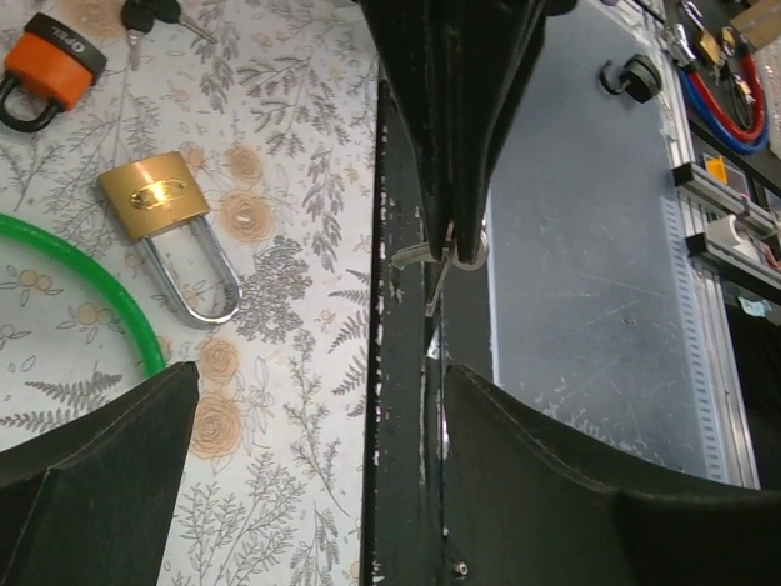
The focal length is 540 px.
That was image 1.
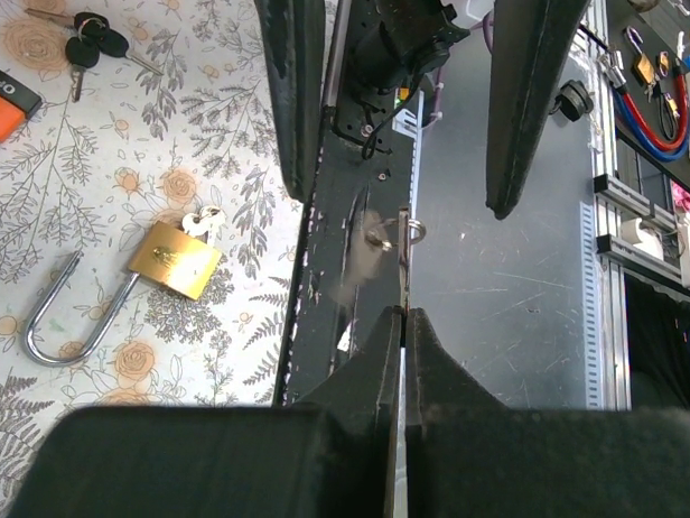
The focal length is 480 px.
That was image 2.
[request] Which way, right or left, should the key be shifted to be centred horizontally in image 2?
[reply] right
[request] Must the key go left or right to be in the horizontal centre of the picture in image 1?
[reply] right
